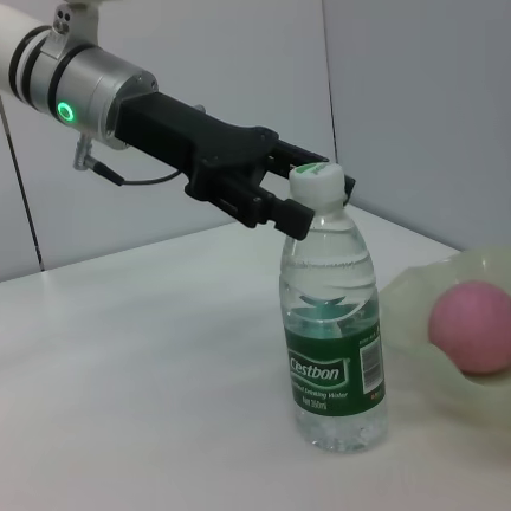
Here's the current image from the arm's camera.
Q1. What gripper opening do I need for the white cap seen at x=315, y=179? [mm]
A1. 31 millimetres

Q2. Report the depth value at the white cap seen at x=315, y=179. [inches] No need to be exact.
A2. 16 inches

